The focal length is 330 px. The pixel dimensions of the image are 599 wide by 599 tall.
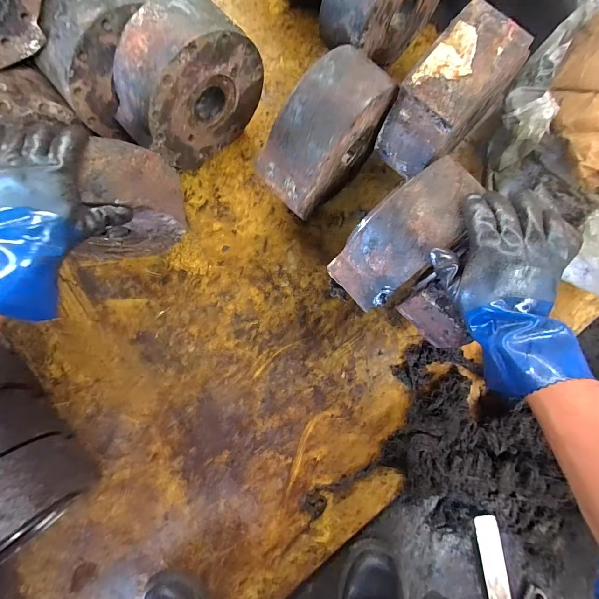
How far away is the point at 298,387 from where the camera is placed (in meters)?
0.589

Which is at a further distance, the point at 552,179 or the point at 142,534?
the point at 142,534

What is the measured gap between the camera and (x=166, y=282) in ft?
2.066

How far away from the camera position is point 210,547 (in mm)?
559

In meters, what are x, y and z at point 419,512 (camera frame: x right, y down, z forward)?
(0.204, 0.363, 0.561)

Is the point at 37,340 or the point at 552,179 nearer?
the point at 552,179

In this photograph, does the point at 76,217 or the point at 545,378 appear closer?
the point at 545,378

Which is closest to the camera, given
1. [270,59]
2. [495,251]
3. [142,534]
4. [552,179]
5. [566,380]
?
[566,380]

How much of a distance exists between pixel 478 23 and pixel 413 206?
9.09 inches

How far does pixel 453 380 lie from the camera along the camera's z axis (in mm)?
553

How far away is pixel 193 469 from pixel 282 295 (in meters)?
0.346

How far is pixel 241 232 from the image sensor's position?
0.631m

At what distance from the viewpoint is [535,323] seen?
0.331 meters

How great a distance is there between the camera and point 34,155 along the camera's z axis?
37.0 cm

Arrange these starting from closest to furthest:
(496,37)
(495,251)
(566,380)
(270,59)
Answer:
(566,380) → (495,251) → (496,37) → (270,59)

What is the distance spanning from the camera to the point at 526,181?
55.7 centimetres

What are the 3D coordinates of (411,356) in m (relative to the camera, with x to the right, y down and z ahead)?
(0.197, 0.100, 0.578)

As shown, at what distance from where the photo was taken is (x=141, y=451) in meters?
0.587

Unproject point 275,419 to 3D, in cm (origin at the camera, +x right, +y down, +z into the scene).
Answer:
(-4.3, 21.3, 58.6)

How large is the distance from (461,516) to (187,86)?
79.2 cm

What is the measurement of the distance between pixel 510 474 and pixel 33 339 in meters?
0.866

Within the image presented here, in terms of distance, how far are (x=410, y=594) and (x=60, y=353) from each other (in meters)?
0.737

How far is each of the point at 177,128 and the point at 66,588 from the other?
79.3 cm
